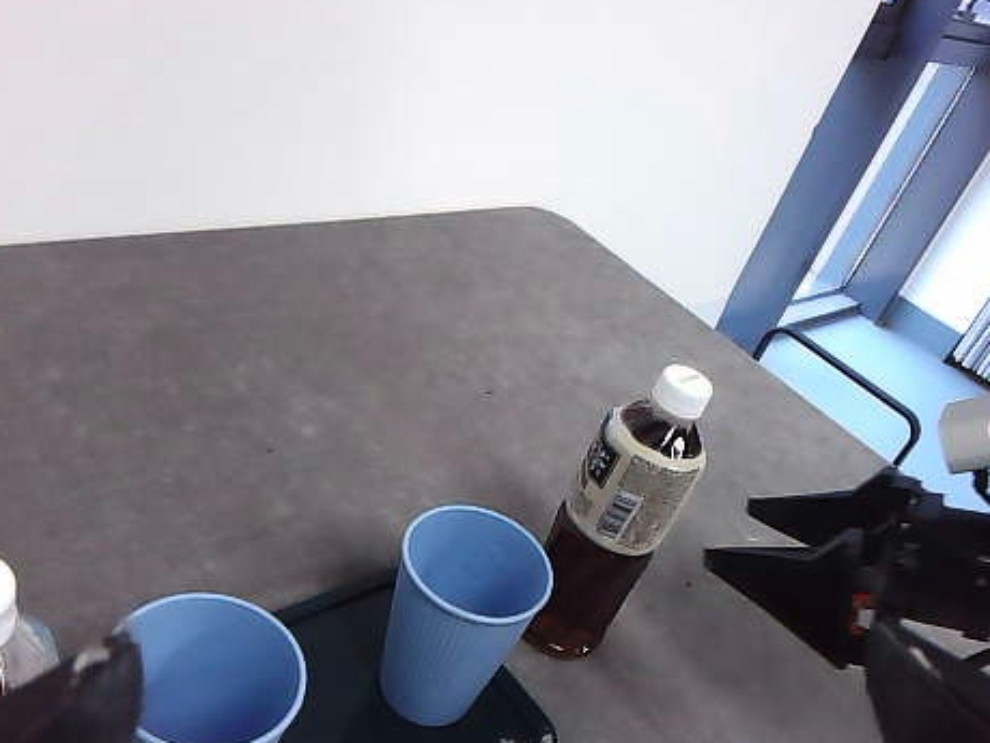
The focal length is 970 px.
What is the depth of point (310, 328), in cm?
85.6
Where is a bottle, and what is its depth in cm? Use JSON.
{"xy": [646, 457], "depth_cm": 55.1}
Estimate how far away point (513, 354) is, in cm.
93.8
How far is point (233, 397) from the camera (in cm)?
74.6
